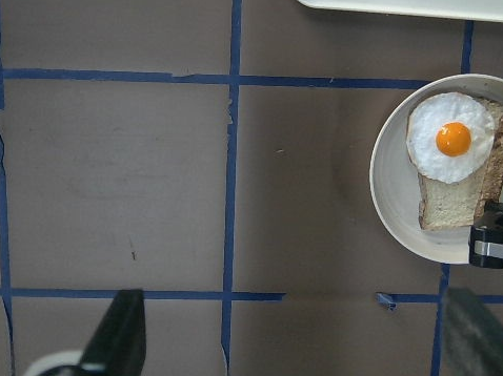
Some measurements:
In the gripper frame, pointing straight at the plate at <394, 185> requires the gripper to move down.
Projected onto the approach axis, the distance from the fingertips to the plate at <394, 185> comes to 35.7 cm.
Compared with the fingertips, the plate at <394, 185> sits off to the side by 13.6 cm to the right.
